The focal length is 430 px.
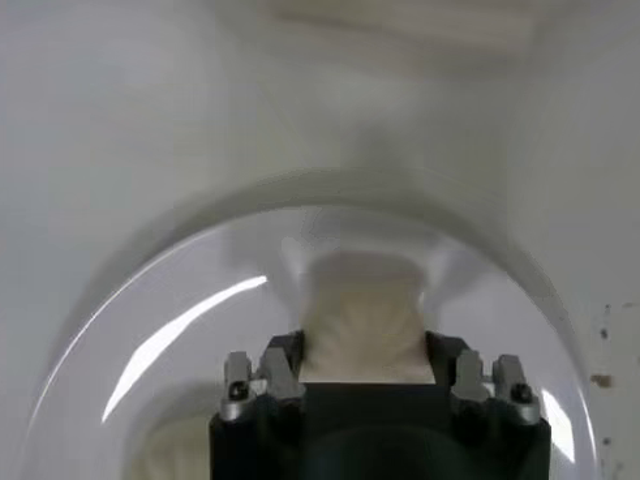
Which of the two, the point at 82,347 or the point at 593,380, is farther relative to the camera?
the point at 593,380

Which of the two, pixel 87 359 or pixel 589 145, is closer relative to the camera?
pixel 87 359

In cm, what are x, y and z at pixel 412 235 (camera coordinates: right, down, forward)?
(5.2, -0.3, 23.6)

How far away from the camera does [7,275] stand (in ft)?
0.809

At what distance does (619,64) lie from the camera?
258 mm

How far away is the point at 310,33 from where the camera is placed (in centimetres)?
25.2

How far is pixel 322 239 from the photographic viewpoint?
0.234 m

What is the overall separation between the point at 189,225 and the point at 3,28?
149mm

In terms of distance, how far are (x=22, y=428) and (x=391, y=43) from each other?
0.305 meters

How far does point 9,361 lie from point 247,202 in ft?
0.519

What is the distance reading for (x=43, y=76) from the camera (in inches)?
9.77

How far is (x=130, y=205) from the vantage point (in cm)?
24.9

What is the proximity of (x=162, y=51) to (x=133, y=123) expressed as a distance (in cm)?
4.4

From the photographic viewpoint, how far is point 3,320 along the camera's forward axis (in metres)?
0.246

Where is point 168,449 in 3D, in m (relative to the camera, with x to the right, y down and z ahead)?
(-0.081, 0.112, 0.232)

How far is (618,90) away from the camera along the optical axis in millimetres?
258

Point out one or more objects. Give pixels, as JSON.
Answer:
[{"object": "steamed baozi", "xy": [364, 313]}]
